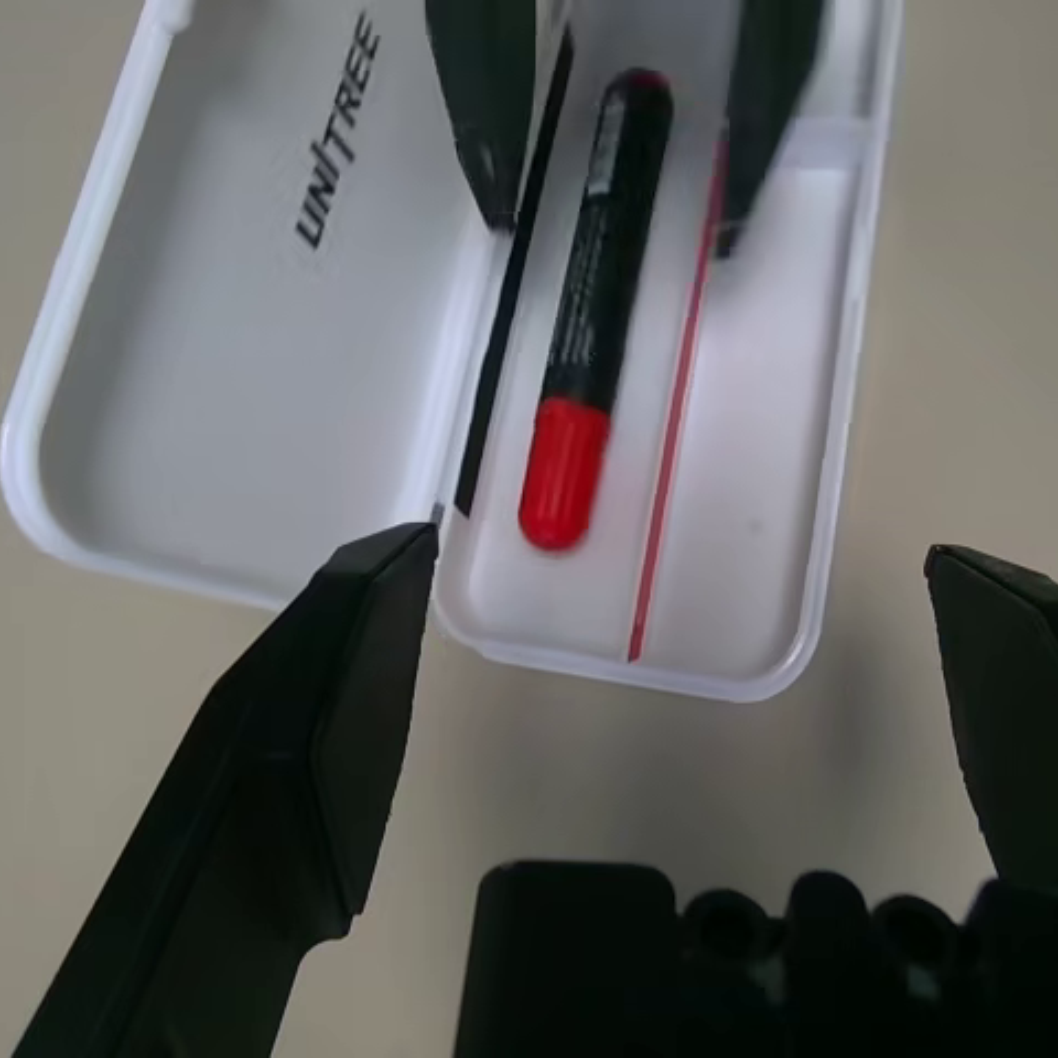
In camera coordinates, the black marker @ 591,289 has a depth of 0.208 m.
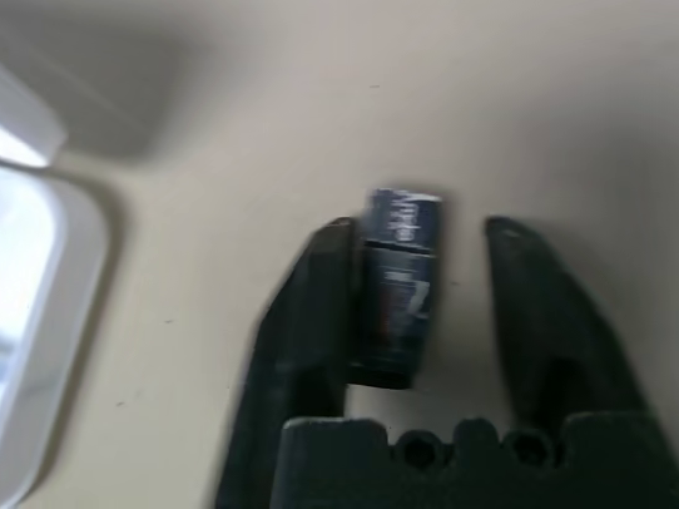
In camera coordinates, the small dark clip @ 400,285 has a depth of 0.110 m.
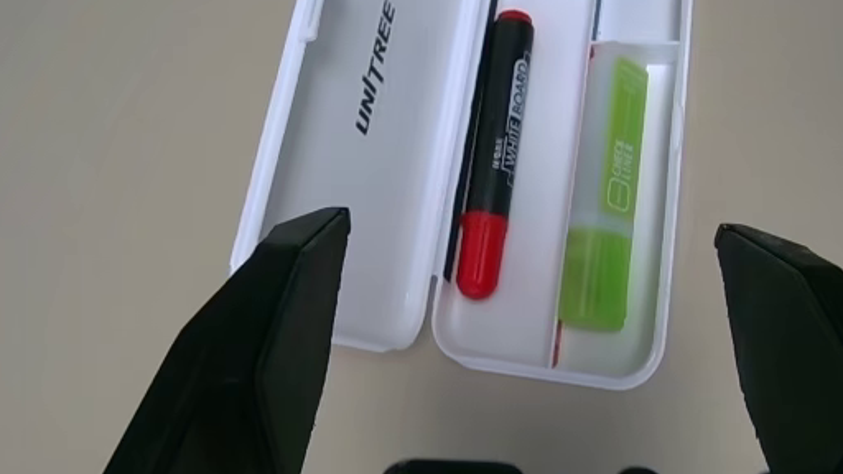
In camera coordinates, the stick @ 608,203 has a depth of 0.243 m.
